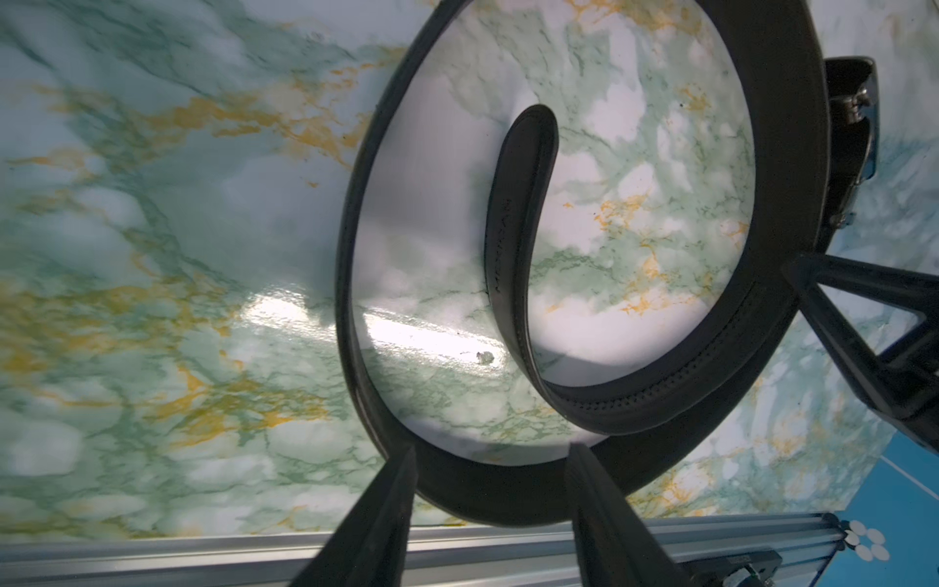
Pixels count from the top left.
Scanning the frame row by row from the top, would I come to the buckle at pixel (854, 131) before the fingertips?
yes

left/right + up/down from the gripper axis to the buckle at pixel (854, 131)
189 millimetres right and 75 millimetres up

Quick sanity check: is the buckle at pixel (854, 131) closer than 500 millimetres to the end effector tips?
yes

